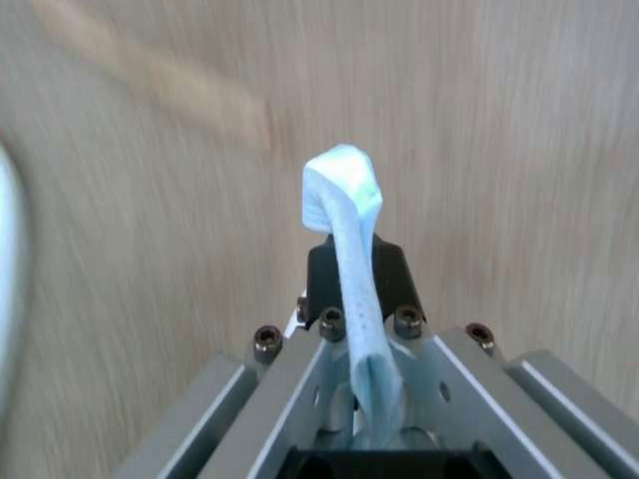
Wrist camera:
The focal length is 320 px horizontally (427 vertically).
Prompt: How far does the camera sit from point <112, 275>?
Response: The distance between the lens and point <112, 275> is 27.1 centimetres.

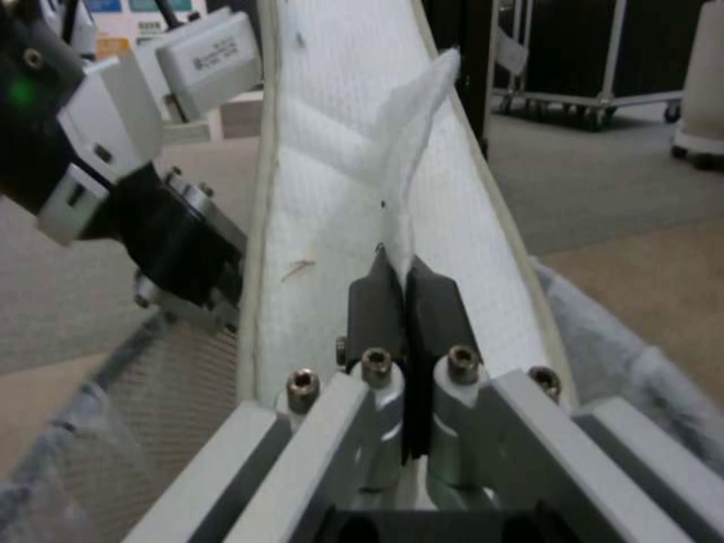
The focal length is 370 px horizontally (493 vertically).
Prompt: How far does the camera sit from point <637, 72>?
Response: The distance between the lens and point <637, 72> is 200.5 centimetres.

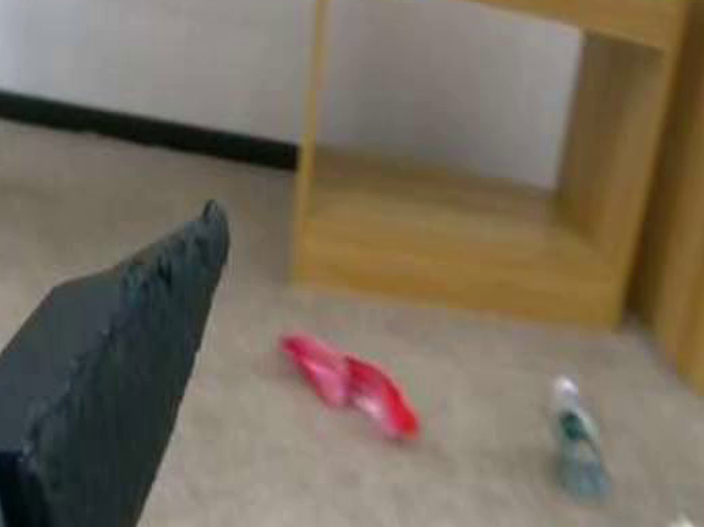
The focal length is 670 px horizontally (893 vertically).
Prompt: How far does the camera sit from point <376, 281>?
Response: The distance between the lens and point <376, 281> is 112.2 centimetres.

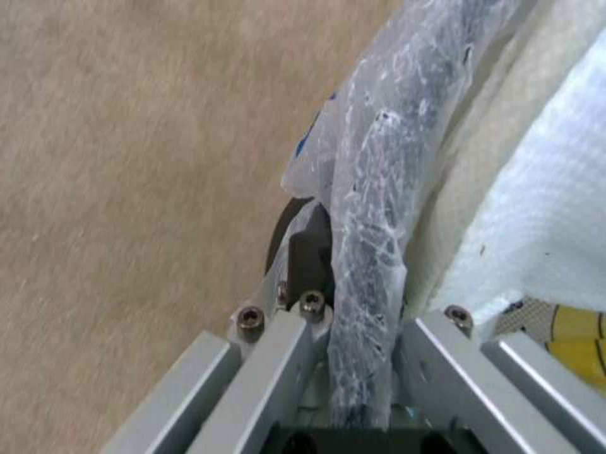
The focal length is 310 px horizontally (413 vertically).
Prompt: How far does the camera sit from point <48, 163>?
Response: The distance between the lens and point <48, 163> is 38.6 centimetres.

